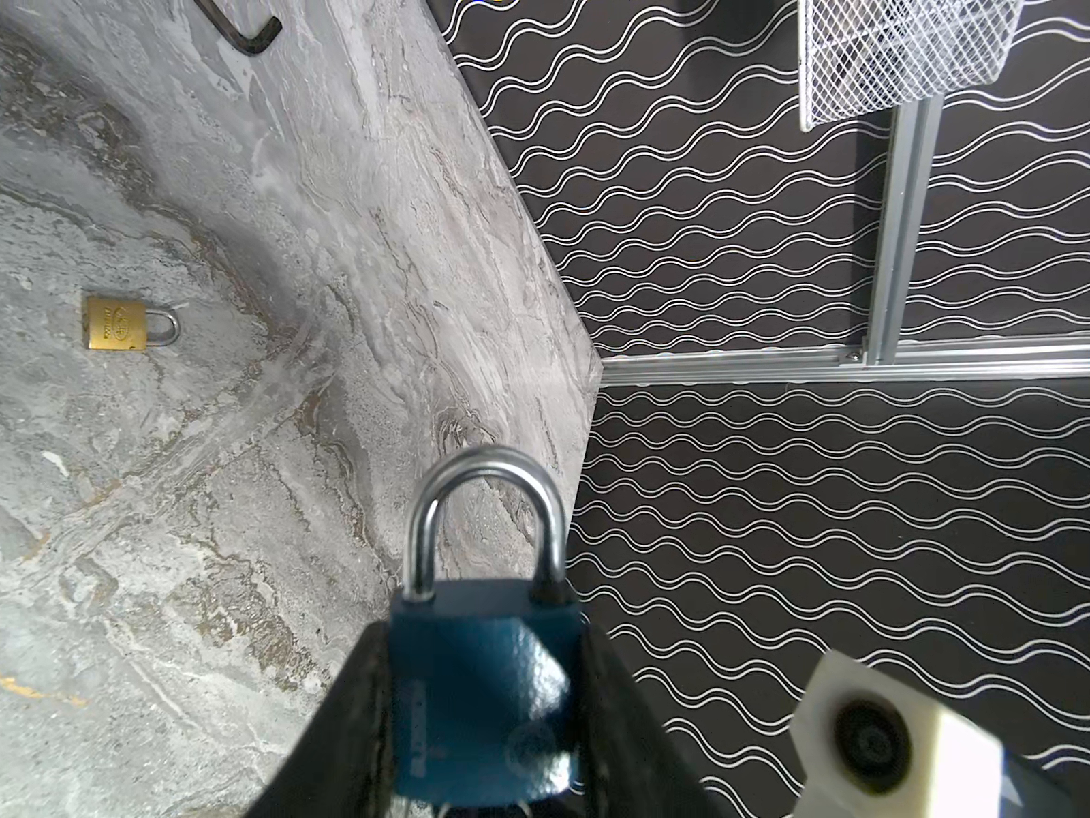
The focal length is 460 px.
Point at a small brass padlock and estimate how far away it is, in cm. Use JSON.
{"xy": [115, 316], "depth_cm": 23.3}
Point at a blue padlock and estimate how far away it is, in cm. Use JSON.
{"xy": [483, 637], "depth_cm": 8.3}
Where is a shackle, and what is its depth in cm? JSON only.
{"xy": [483, 461], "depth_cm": 8.9}
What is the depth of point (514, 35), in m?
0.486
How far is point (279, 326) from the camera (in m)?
0.318
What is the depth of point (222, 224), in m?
0.287
